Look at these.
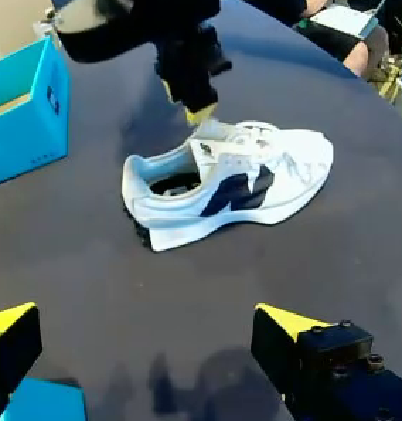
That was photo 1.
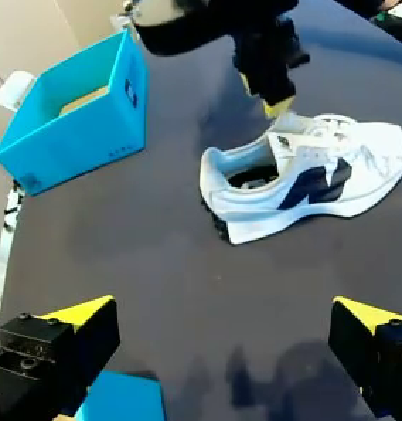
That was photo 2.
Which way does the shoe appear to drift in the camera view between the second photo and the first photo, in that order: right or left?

left

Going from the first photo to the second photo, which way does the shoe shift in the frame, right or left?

right

